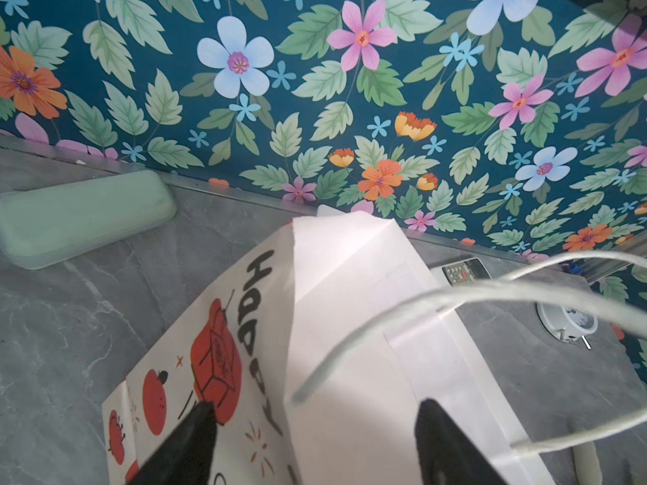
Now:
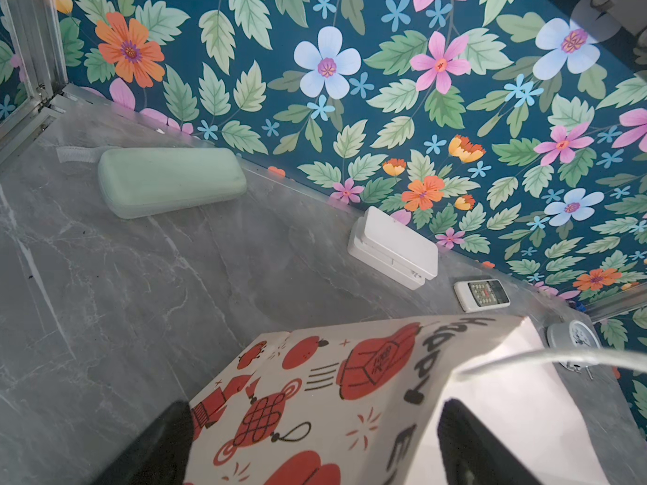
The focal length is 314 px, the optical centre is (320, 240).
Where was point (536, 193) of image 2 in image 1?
[502, 160]
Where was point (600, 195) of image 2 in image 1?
[573, 150]
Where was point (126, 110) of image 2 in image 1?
[41, 146]
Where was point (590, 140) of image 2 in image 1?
[549, 93]
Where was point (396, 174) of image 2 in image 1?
[346, 164]
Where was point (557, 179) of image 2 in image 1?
[522, 141]
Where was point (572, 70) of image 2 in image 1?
[511, 18]
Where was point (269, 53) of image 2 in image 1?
[171, 58]
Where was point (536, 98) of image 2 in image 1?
[478, 57]
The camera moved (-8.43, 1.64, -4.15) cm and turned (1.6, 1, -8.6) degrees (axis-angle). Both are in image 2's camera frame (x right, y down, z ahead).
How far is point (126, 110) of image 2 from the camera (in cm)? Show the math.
In image 1: (41, 146)
Lens distortion: small, but non-square pixels can throw off triangulation
Depth ≈ 47.9 cm
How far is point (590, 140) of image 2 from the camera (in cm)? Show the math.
In image 1: (549, 93)
Lens distortion: small, but non-square pixels can throw off triangulation
Depth ≈ 47.1 cm
